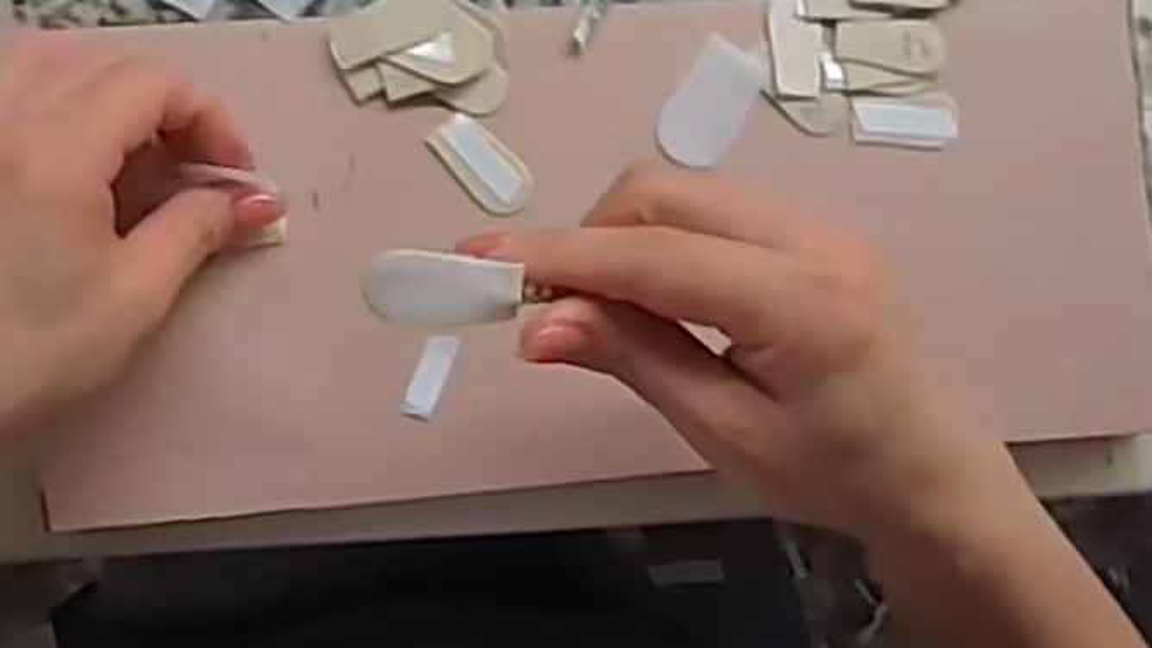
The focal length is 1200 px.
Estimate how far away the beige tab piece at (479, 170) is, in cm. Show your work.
Edge pixels: (444, 122), (523, 208)
Real span: about 3.8 cm
Span in the image = sqrt((523 - 444)^2 + (208 - 122)^2) = 117 px
Depth = focal length * real span / span in the image = 1200 * 3.8 / 117 = 39.0 cm
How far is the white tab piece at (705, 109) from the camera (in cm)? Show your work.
Edge pixels: (744, 50), (676, 163)
Real span: about 4.4 cm
Span in the image = sqrt((744 - 676)^2 + (163 - 50)^2) = 132 px
Depth = focal length * real span / span in the image = 1200 * 4.4 / 132 = 40.0 cm
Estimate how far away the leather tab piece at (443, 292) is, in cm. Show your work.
Edge pixels: (362, 287), (524, 287)
Real span: about 3.8 cm
Span in the image = 524 - 362 = 162 px
Depth = focal length * real span / span in the image = 1200 * 3.8 / 162 = 28.1 cm
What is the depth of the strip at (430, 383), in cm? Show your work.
Edge pixels: (447, 334), (413, 418)
Real span: about 2.9 cm
Span in the image = sqrt((447 - 413)^2 + (418 - 334)^2) = 91 px
Depth = focal length * real span / span in the image = 1200 * 2.9 / 91 = 38.2 cm
